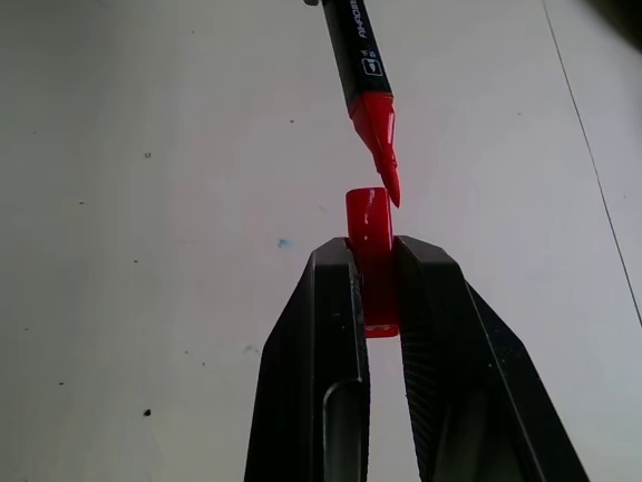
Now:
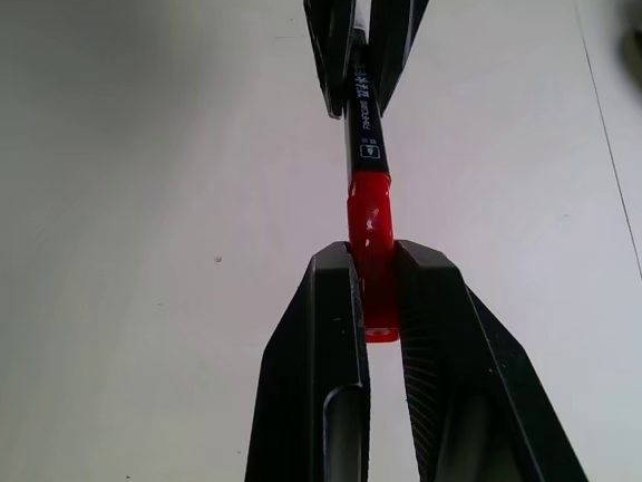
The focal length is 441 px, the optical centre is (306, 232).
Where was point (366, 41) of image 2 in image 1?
out of view
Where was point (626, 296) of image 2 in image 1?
[575, 172]
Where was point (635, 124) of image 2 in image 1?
[569, 19]
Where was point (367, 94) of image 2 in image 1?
moved
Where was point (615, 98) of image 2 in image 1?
out of view
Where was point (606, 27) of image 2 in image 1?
out of view
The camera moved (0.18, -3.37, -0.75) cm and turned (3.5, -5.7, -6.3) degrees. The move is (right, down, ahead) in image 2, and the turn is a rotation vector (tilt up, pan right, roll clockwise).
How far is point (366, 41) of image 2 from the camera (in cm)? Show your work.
In image 1: out of view, so can't triangulate
Estimated depth ≈ 14.2 cm
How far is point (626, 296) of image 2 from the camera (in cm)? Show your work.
In image 1: (575, 172)
Lens distortion: small
Without the rotation = (575, 172) rotated by (-3.5, 5.7, 6.3) degrees = (642, 230)
Shift in y = 230 - 296 = -66 px
Pixels from centre = 230 - 232 = -2 px
Depth = (focal length · move down - pixels from centre · move ahead) / shift = (441 · (-3.37) - (-2) · (-0.75)) / (-66) = (-1486.17 - 1.5) / (-66) = -1487.67 / (-66) = 22.5 cm
